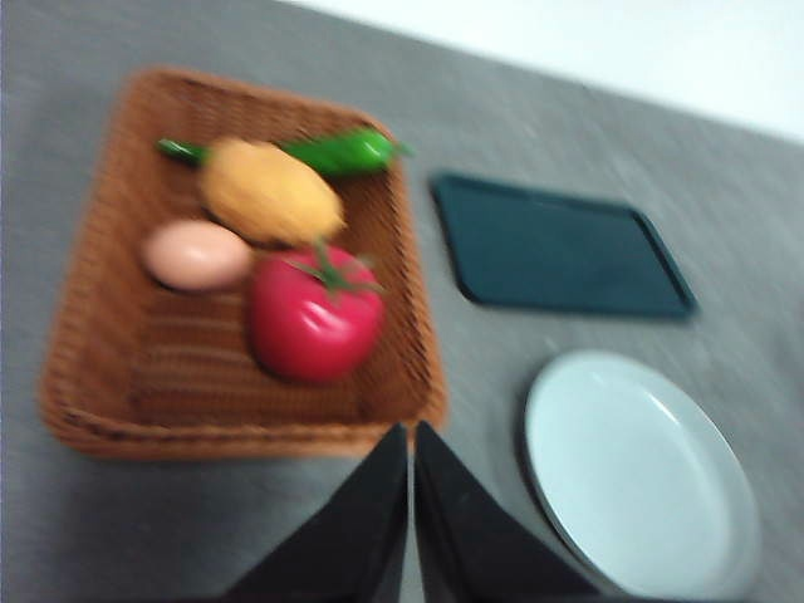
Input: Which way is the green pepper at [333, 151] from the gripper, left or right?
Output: left
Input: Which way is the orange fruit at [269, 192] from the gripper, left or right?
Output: left
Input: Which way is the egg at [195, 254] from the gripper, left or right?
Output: left
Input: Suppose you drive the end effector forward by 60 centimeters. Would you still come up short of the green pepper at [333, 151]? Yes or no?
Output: No
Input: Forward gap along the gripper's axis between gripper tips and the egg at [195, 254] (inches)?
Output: About 8.7 inches along the axis.
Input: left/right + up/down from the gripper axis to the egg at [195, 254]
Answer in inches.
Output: The gripper should go 5.1 inches to the left and 0.8 inches down.
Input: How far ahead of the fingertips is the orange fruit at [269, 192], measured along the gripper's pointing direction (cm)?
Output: 26.2 centimeters in the pointing direction.
